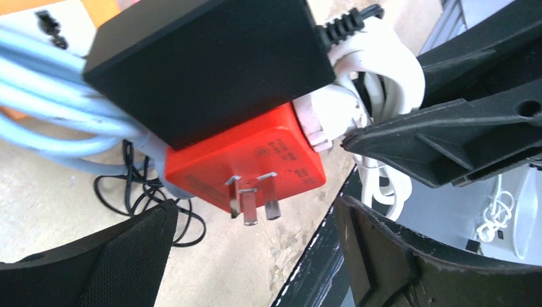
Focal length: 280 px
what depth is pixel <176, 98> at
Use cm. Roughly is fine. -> That's 9 centimeters.
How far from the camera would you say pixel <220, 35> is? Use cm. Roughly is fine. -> 8 centimeters, roughly.
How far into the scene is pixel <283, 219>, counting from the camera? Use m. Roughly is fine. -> Roughly 0.31 meters.
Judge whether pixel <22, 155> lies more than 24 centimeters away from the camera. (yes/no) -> No
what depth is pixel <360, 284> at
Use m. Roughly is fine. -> It's roughly 0.12 meters from the lens.
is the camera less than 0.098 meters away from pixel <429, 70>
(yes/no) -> No
